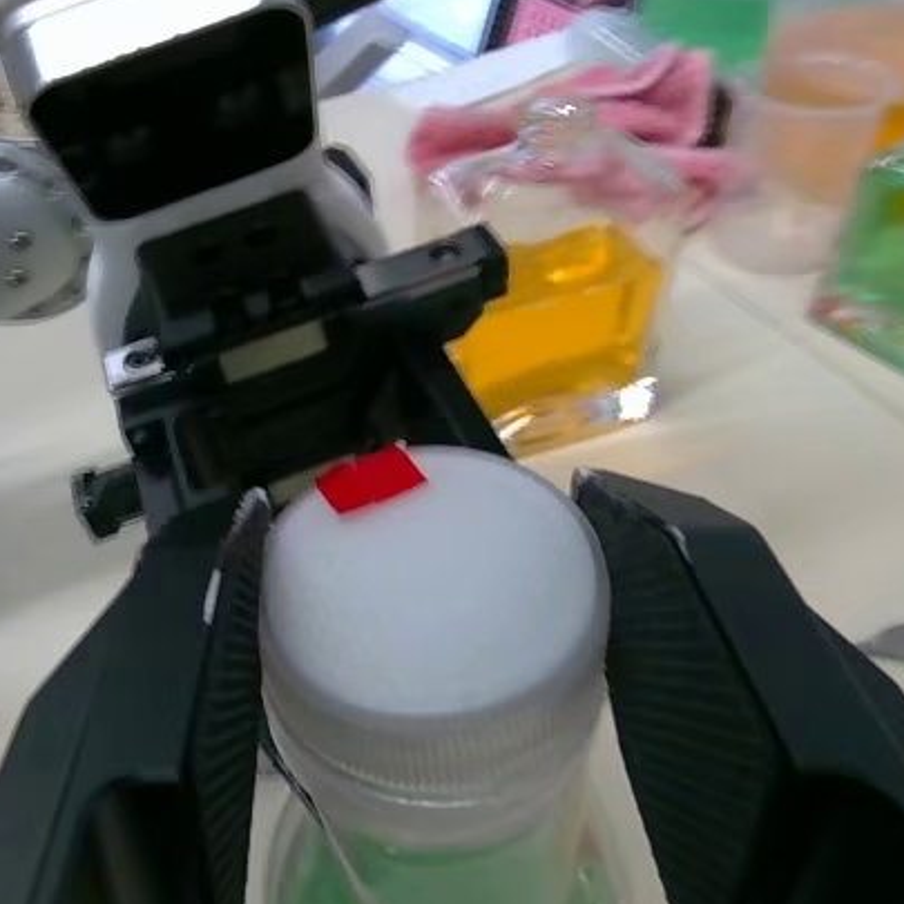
Input: Find the true width of the white cap at x=436, y=614. (Unit: cm) Leave out the unit.
Output: 3.3
Input: Estimate the camera's range to the white cap at x=436, y=614. (Unit: cm) Leave out the unit.
Output: 8.4
